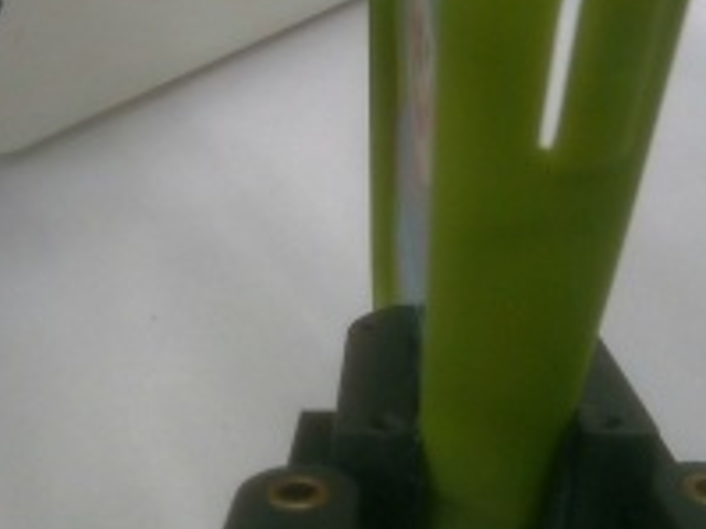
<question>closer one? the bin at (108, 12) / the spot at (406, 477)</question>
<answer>spot at (406, 477)</answer>
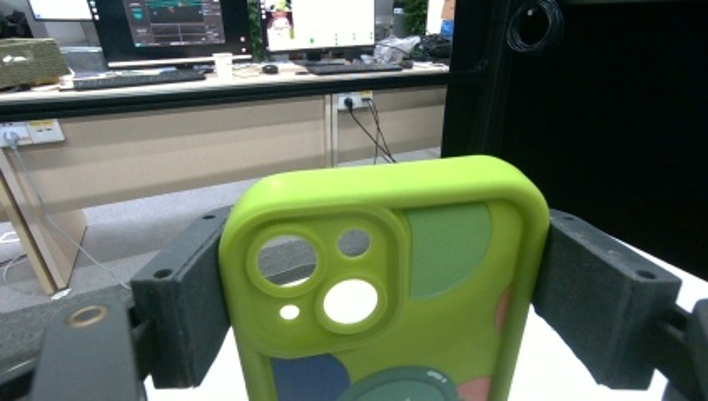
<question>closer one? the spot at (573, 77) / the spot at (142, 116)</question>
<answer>spot at (573, 77)</answer>
